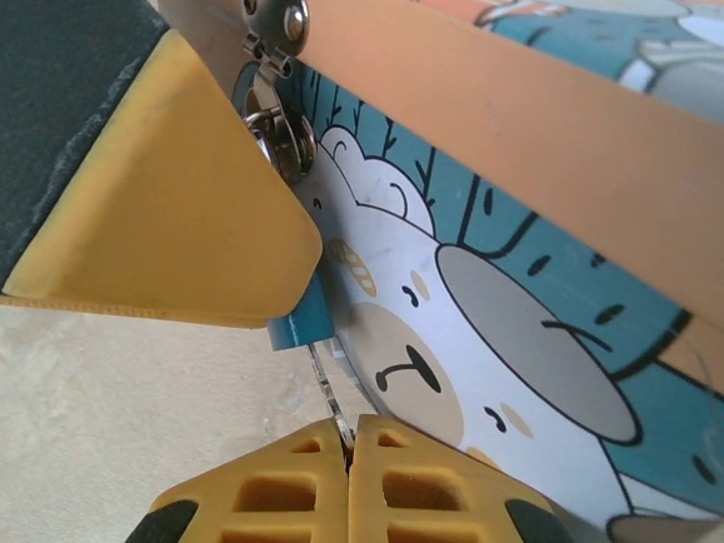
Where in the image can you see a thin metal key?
(330,399)

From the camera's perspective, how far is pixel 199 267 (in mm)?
61

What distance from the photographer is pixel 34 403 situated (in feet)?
0.667

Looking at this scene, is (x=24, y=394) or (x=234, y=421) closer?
(x=234, y=421)

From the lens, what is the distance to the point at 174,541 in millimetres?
56

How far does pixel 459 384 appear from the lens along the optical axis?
7.1 cm

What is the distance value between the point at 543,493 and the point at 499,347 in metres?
0.022

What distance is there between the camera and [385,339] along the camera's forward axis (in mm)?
82

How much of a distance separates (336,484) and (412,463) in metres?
0.012

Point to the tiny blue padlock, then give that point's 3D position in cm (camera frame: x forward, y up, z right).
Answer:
[303,323], at (8.7, -0.9, -1.1)

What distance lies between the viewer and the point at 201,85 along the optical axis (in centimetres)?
5.6

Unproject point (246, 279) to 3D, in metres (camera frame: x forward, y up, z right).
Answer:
(0.068, -0.001, -0.016)

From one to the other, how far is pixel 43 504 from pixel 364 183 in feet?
0.611

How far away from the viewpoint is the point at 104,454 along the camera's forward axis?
181 mm

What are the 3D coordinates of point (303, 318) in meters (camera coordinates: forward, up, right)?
(0.087, -0.008, -0.010)

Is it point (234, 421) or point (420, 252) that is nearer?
point (420, 252)

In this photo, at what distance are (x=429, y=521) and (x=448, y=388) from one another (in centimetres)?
1.9

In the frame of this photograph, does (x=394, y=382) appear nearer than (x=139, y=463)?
Yes

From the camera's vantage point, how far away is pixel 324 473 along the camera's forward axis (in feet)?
0.234
